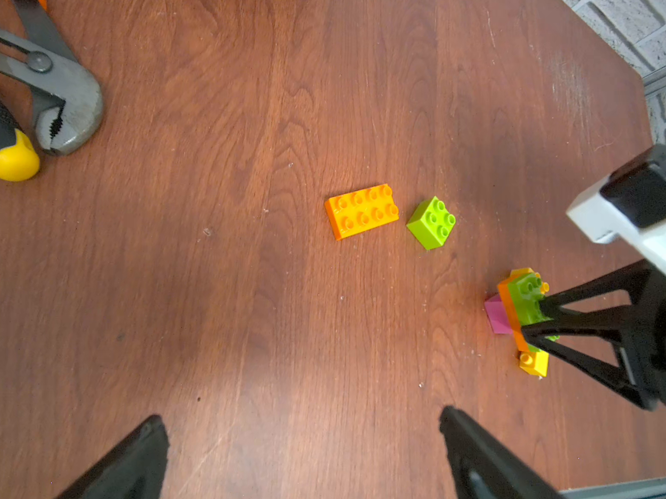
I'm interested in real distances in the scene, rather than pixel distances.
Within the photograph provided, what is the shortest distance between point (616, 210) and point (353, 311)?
18.5 cm

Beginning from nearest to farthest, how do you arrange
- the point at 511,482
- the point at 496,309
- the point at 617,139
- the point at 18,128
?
the point at 511,482
the point at 18,128
the point at 496,309
the point at 617,139

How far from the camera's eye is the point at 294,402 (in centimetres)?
19.9

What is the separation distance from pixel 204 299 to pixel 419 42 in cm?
34.4

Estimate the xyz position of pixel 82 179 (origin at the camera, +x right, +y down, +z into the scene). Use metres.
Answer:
(-0.152, -0.040, 0.162)

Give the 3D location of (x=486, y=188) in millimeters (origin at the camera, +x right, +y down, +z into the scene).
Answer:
(170, -63, 342)

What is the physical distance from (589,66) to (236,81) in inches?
25.08

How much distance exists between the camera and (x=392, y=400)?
0.235 meters

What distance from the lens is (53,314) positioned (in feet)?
0.472

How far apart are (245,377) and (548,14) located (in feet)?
2.241

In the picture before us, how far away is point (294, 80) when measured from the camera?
248 mm

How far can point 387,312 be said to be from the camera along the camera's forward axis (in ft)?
0.817

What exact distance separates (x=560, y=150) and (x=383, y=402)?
16.91 inches

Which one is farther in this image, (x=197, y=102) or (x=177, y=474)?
(x=197, y=102)

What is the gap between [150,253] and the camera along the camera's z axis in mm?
172

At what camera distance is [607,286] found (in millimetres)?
257

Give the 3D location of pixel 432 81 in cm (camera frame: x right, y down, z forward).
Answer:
(10.8, -17.4, 33.5)

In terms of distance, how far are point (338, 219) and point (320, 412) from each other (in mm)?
138

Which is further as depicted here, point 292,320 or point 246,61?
point 246,61

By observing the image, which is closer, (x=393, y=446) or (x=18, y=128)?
(x=18, y=128)

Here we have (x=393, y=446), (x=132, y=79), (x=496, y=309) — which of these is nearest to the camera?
(x=132, y=79)

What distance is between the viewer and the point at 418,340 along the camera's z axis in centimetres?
25.8

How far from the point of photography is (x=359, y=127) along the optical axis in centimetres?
27.3
